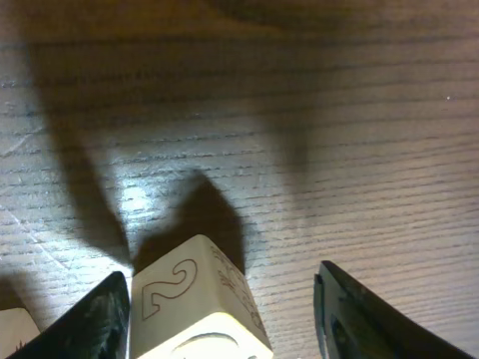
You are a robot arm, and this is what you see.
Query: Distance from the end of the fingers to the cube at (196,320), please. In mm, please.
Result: 16 mm
